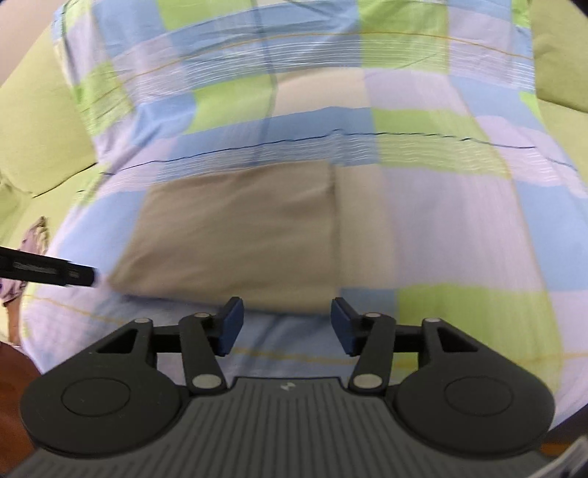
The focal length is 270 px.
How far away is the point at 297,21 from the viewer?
35.6 centimetres

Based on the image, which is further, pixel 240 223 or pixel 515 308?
pixel 240 223

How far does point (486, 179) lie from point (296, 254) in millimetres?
240

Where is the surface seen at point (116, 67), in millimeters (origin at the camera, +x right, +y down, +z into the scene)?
(-373, -366, 405)

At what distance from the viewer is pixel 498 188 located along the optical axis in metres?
0.247

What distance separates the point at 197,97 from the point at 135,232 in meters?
0.323

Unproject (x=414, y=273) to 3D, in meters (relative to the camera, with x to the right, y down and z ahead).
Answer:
(0.106, 0.028, 0.220)

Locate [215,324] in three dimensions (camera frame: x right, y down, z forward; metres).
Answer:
(-0.027, 0.030, 0.091)

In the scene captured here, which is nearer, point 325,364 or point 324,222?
point 325,364

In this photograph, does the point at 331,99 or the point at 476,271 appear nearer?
the point at 476,271

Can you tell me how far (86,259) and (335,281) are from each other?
349 mm

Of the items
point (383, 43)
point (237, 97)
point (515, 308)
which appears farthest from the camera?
point (237, 97)

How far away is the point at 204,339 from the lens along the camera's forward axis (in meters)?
0.076

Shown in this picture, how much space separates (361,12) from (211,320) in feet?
1.624

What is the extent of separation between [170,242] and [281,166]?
0.528ft

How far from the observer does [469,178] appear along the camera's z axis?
0.866 feet

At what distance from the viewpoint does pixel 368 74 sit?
16.62 inches

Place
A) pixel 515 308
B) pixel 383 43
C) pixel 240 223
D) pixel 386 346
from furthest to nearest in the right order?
pixel 383 43
pixel 240 223
pixel 515 308
pixel 386 346

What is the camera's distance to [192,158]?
395 millimetres

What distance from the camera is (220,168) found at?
36.2 centimetres

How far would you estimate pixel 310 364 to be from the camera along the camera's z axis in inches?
7.50

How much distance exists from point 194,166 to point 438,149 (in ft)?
1.118

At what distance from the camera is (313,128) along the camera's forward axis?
1.213 ft
